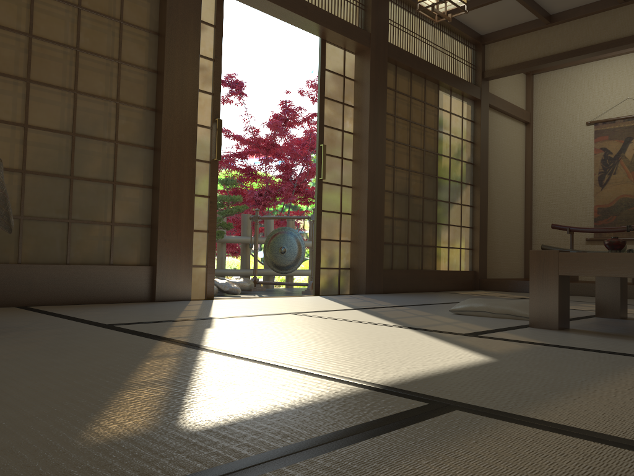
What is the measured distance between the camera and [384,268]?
5229 millimetres

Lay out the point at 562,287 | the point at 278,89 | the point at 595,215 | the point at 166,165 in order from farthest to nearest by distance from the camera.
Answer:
the point at 278,89
the point at 595,215
the point at 166,165
the point at 562,287

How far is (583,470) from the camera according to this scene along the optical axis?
0.73 m

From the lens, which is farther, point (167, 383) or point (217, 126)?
point (217, 126)

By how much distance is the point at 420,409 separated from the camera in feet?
3.35

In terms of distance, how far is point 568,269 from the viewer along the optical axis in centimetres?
237

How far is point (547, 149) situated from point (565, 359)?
6318mm

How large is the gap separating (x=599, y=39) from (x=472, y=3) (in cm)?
135

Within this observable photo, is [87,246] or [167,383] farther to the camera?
[87,246]

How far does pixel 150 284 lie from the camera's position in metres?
3.45

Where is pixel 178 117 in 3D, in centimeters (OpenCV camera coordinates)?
(-90, -78, 356)

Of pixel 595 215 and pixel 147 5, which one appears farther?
pixel 595 215

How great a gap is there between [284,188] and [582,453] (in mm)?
7901

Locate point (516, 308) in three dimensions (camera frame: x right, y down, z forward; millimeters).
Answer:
(1041, 367, 2871)

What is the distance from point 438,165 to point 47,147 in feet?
13.2

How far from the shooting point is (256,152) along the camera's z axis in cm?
958

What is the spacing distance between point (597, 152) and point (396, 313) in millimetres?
5088

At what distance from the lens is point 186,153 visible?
3.59 m

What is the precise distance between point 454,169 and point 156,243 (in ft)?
12.5

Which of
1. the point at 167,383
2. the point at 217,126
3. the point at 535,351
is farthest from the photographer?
the point at 217,126

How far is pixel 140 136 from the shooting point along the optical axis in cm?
347

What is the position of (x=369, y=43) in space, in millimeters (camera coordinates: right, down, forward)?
(480, -1765, 4976)

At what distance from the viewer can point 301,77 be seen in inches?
467
